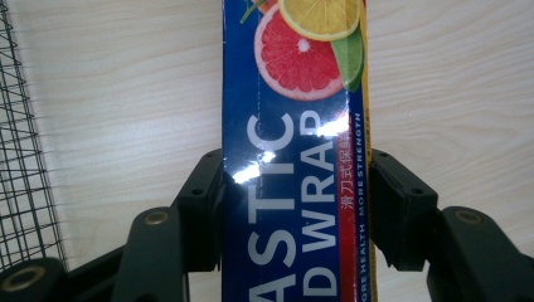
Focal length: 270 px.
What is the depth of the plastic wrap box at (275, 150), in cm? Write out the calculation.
Actual span ≈ 4.6 cm
Endpoints: (223, 152), (369, 149)
Span in the image = √((369 − 223)² + (152 − 149)²) = 146 px
Depth = focal length × actual span ÷ span in the image = 270 × 4.6 ÷ 146 = 8.5 cm
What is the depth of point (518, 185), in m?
0.257
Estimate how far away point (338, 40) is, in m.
0.087
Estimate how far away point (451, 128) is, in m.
0.248
